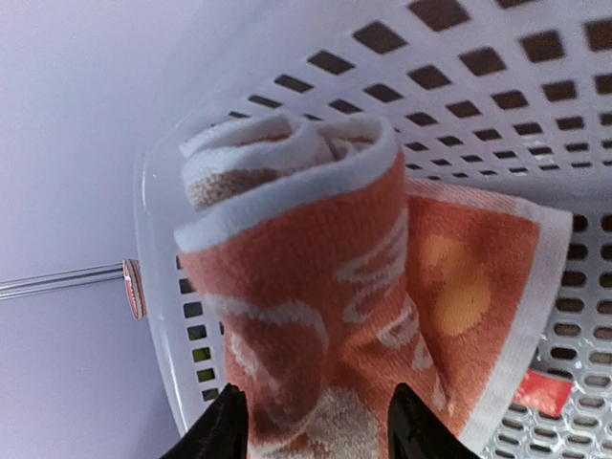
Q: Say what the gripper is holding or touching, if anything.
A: Nothing clearly gripped; fingers apart near the cloth
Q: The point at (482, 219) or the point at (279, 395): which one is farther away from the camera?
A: point at (482, 219)
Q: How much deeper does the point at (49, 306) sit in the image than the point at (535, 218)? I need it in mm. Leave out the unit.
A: 465
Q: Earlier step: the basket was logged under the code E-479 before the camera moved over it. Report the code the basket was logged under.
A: The basket was logged under the code E-479.
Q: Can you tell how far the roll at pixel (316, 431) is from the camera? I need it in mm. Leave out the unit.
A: 95
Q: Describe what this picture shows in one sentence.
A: Orange and white patterned cloth, partly rolled or folded, sits in a white perforated plastic basket, with two dark gripper fingertips at the bottom edge.
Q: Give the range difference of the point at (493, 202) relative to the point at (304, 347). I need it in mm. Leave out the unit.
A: 32
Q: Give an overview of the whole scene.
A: The camera looks into a white plastic basket with rows of slotted holes in its wall and floor. Inside are orange and white patterned cloth, some of it folded or rolled and some lying flatter, and a small red item. Two dark gripper fingertips show at the bottom, and a plain pale surface lies outside the basket.
